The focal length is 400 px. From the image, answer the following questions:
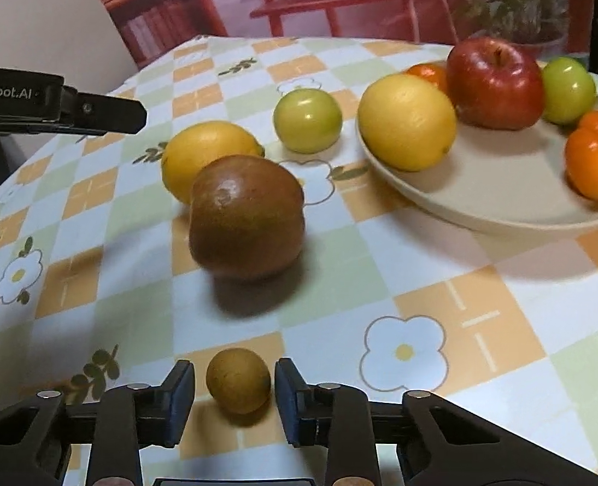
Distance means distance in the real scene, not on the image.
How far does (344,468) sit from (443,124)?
0.200 meters

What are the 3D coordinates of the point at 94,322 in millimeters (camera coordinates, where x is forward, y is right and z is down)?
(225, -124, 48)

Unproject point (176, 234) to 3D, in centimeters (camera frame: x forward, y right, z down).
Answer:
(26.2, -8.1, -0.6)

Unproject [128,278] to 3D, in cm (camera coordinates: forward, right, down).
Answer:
(24.4, -10.8, 2.2)

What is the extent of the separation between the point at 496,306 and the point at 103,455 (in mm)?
173

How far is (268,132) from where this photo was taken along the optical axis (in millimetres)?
326

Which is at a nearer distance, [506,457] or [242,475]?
[506,457]

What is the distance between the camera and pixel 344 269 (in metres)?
0.212

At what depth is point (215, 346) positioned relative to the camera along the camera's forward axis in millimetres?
195

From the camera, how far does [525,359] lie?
0.504ft

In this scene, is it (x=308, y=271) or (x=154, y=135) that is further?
(x=154, y=135)

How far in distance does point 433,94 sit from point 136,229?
0.218 m

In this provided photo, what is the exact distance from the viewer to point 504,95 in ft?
0.703

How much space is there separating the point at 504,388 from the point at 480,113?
0.166 meters

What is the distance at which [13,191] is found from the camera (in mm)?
401

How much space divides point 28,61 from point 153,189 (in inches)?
43.35

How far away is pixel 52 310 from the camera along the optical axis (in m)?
0.240

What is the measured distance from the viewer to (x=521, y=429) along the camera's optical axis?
0.134m

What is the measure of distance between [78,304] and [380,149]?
0.212 meters

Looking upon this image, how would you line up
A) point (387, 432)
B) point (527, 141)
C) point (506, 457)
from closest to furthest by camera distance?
point (506, 457) < point (387, 432) < point (527, 141)

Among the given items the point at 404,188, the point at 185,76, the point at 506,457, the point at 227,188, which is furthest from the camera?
the point at 185,76

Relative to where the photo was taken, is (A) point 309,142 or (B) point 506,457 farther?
(A) point 309,142

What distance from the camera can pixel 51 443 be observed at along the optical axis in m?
0.063
